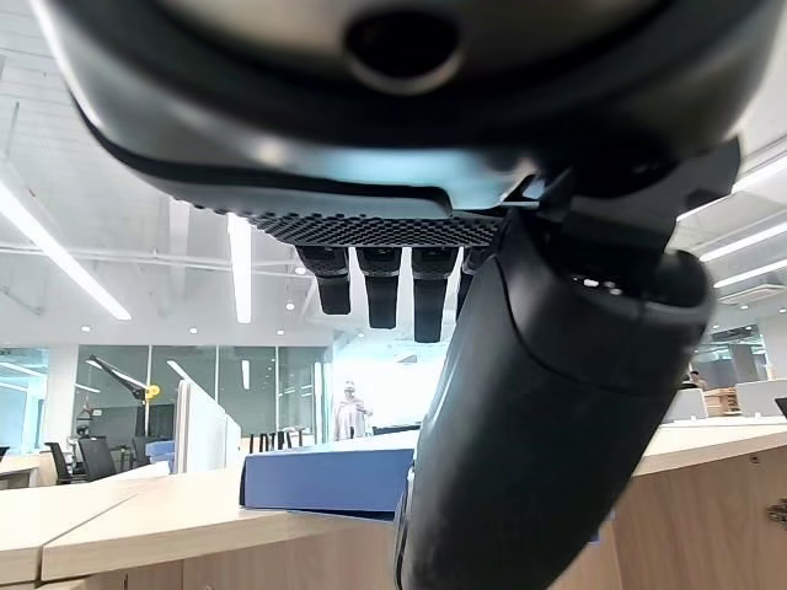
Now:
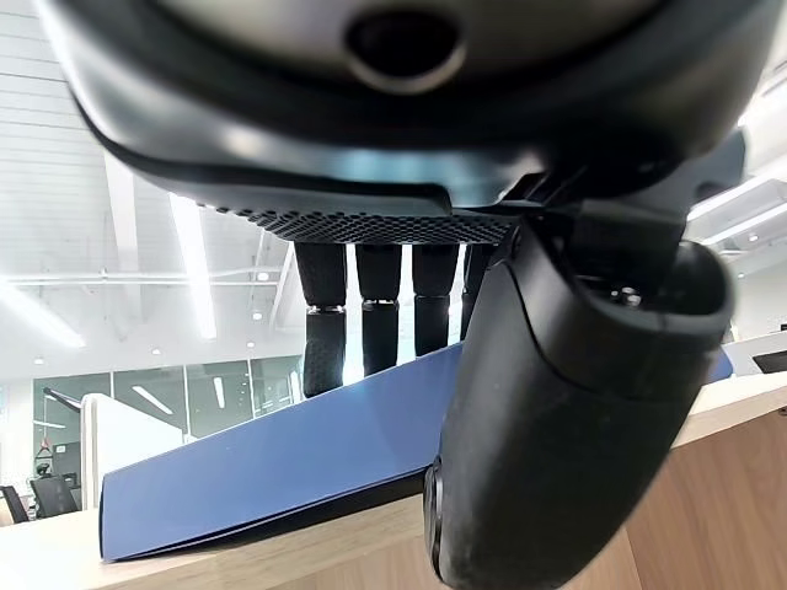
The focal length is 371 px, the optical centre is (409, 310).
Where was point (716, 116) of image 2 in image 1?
on the gripper
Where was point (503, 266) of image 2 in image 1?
on the gripper
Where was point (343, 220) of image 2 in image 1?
on the gripper
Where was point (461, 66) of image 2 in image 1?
on the gripper
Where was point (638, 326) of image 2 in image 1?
on the gripper
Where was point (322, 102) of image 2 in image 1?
on the gripper
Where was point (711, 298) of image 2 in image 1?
on the gripper
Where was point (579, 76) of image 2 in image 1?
on the gripper
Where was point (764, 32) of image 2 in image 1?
on the gripper
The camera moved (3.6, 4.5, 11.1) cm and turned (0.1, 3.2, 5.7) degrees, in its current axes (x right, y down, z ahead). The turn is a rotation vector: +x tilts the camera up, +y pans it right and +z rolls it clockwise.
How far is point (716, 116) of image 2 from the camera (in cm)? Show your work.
Same point in image 1: it moves with the camera, so can't triangulate
Depth by eye: about 4.7 cm
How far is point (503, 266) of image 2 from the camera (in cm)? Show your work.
Same point in image 1: it moves with the camera, so can't triangulate
Depth by eye: about 6.3 cm
